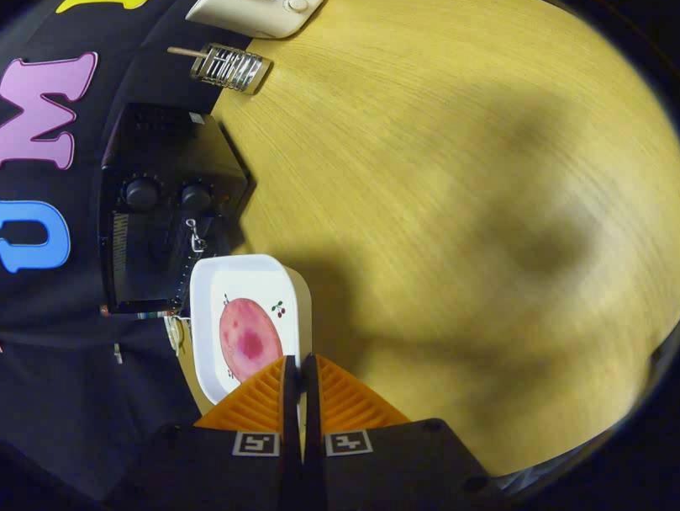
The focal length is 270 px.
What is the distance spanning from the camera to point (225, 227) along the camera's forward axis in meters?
0.345

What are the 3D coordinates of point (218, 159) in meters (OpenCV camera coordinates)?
(-0.139, -0.128, 0.274)

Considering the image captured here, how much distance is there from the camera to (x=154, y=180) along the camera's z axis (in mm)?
214

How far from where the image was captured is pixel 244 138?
12.96 inches

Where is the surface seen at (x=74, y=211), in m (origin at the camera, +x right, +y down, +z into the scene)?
(-0.751, -0.133, 0.477)

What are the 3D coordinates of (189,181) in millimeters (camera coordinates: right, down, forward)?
(-158, -90, 246)

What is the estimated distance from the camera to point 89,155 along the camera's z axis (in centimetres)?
41.5

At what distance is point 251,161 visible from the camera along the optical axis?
31.5cm

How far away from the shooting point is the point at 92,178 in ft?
1.518

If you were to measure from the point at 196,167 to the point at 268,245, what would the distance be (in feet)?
0.419

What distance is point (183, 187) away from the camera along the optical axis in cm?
24.6

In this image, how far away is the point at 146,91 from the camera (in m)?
0.399

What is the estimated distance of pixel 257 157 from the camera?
12.07 inches
